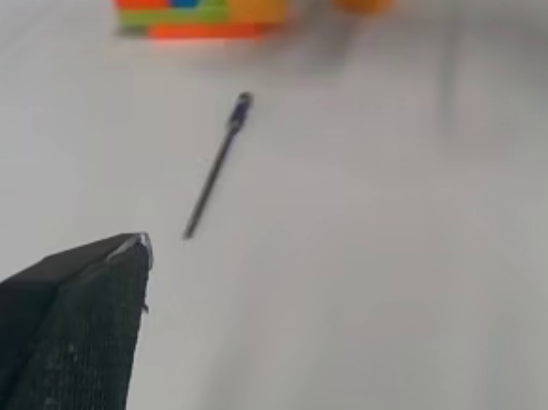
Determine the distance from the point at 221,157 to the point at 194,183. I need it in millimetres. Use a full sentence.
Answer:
The Euclidean distance from the point at 221,157 to the point at 194,183 measures 19 mm.
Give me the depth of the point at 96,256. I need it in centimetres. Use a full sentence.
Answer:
The camera is separated from the point at 96,256 by 9.0 cm.
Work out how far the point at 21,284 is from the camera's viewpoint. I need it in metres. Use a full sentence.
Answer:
From where the picture was taken, the point at 21,284 is about 0.079 m away.
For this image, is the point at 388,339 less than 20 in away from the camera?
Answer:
Yes.
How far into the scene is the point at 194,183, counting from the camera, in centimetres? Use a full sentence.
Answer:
From the lens, the point at 194,183 is about 31.7 cm away.
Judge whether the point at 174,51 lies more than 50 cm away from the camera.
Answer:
No.
